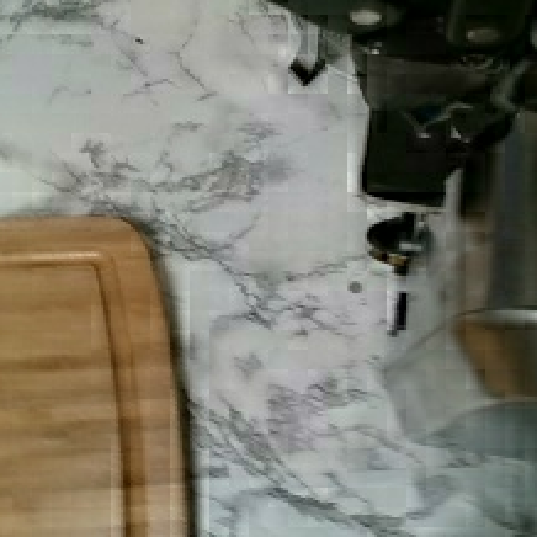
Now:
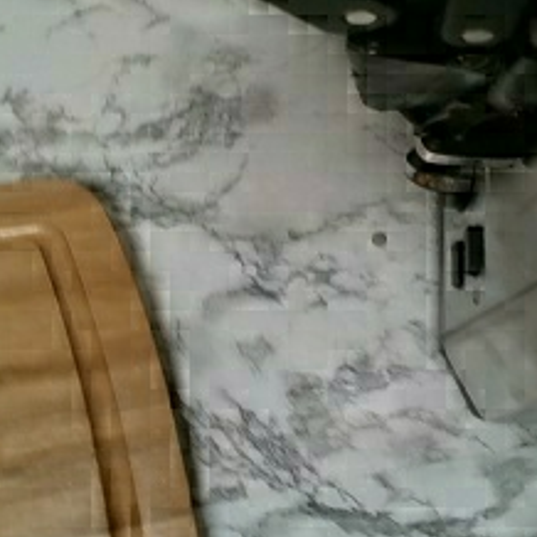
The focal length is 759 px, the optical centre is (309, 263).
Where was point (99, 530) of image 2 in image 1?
[116, 485]
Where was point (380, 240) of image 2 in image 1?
[356, 288]
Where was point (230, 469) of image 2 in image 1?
[218, 453]
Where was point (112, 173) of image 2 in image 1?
[157, 213]
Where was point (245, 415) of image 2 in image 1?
[234, 413]
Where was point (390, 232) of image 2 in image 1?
[364, 282]
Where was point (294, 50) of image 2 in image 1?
[309, 127]
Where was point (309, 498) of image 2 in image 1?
[275, 484]
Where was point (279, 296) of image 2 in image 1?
[271, 324]
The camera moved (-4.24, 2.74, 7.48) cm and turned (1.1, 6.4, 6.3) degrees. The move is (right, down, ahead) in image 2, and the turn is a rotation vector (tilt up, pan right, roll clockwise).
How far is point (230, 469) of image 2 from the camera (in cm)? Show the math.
Match in image 1: (218, 453)
Lens distortion: small
Corrected for the turn = (218, 453) rotated by (-1.1, -6.4, -6.3) degrees = (153, 486)
Shift in x = 153 - 230 = -77 px
Pixels from centre = 153 - 309 = -156 px
Depth = (focal length * move right - pixels from centre * move ahead) / shift = (759 * (-4.24) - (-156) * 7.48) / (-77) = (-3218.16 - (-1166.88)) / (-77) = -2051.28 / (-77) = 26.6 cm
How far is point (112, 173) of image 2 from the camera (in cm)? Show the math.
Match in image 1: (157, 213)
Lens distortion: small
Corrected for the turn = (157, 213) rotated by (-1.1, -6.4, -6.3) degrees = (63, 249)
Shift in y = 249 - 173 = 76 px
Pixels from centre = 249 - 263 = -14 px
Depth = (focal length * move down - pixels from centre * move ahead) / shift = (759 * 2.74 - (-14) * 7.48) / 76 = (2079.66 - (-104.72)) / 76 = 2184.38 / 76 = 28.7 cm
